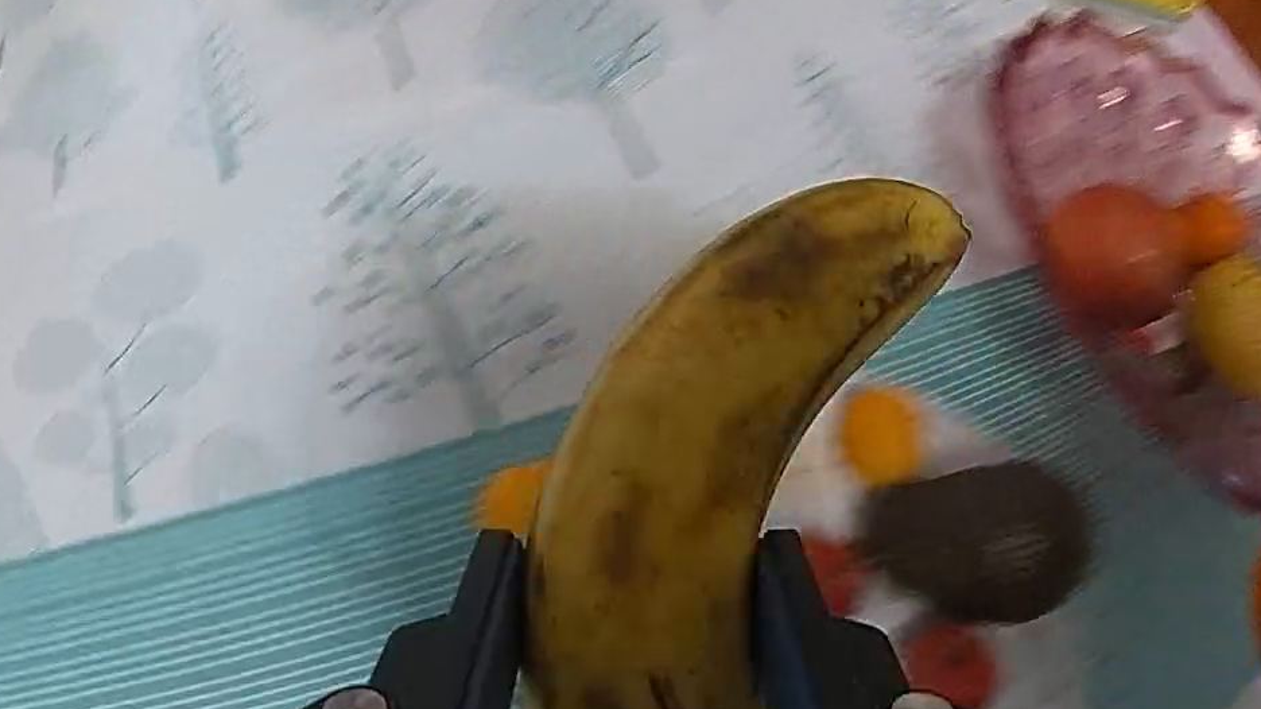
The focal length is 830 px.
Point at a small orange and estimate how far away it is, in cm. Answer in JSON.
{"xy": [880, 427], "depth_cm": 27.2}
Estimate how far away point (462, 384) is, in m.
0.28
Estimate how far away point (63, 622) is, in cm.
21.2
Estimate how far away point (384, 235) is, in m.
0.30
